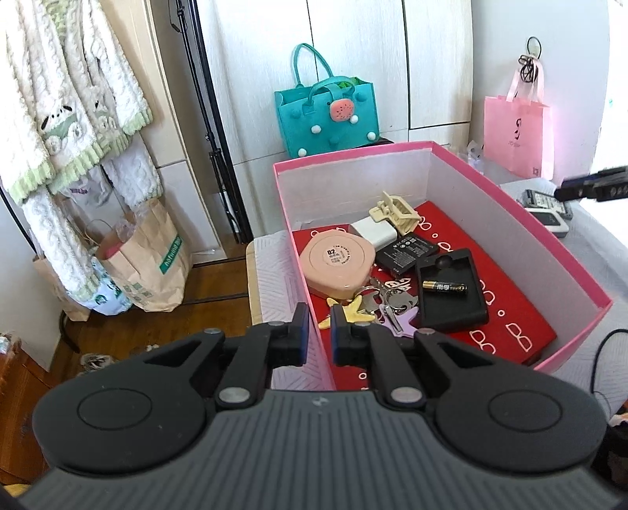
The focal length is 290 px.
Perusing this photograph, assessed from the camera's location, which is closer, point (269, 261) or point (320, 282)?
point (320, 282)

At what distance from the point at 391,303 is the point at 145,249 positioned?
0.86 metres

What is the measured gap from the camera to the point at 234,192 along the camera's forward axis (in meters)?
1.05

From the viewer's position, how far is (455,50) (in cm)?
91.0

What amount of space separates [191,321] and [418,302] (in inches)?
42.45

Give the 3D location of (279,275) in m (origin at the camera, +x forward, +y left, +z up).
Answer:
(0.315, 0.042, -0.036)

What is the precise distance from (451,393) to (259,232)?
1169 millimetres

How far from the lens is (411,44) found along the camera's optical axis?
86.8 centimetres

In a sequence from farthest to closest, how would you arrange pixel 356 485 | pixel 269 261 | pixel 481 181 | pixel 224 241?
pixel 224 241, pixel 269 261, pixel 481 181, pixel 356 485

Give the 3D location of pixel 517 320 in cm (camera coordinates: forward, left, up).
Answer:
(21.3, -17.9, -7.0)

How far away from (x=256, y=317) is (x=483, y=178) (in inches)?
10.69

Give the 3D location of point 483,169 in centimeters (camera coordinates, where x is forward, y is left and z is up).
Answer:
(113.1, -73.4, 32.6)

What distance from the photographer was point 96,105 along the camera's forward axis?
0.59 meters

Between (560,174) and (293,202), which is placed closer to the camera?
(293,202)

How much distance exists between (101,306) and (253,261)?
0.96m

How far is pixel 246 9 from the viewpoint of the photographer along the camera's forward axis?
26.47 inches

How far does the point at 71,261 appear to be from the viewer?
564 millimetres

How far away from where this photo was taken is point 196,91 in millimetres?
971

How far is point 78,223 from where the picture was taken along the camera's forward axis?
1023mm

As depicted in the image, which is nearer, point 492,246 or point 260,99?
point 492,246

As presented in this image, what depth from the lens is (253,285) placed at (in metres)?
0.32

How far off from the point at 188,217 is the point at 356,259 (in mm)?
1072

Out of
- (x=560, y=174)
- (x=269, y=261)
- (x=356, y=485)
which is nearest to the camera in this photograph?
(x=356, y=485)
